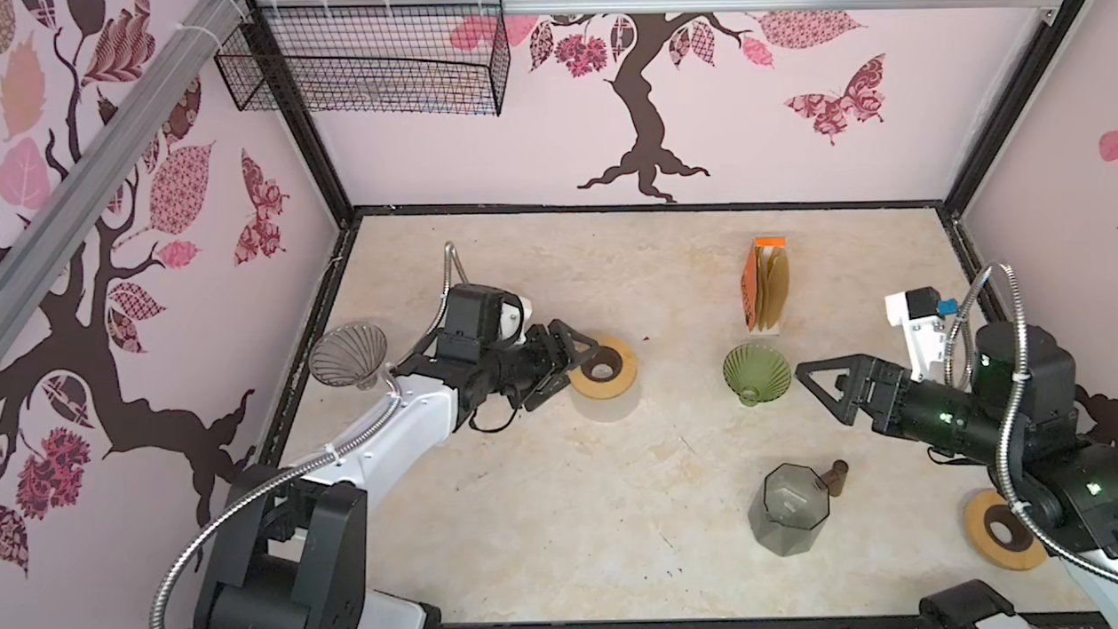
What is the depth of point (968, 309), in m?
0.598
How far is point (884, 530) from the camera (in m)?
0.868
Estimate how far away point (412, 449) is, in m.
0.567
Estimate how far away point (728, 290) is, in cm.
111.8
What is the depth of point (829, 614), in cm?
79.6
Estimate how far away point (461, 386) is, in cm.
63.4
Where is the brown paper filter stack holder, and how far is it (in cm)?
(766, 267), 104.5 cm
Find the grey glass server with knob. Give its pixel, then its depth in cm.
(790, 507), 92.0 cm
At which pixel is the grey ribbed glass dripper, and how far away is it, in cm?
(344, 356), 96.8 cm
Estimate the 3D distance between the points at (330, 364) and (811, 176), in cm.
89.8
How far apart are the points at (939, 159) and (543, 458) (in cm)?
92.8
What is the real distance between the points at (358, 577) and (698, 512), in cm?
51.1
